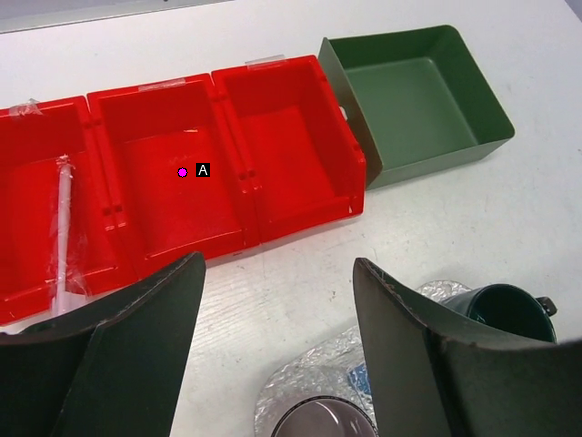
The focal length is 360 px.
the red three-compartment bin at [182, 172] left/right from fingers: 119mm left
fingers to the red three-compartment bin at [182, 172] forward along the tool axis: 217mm
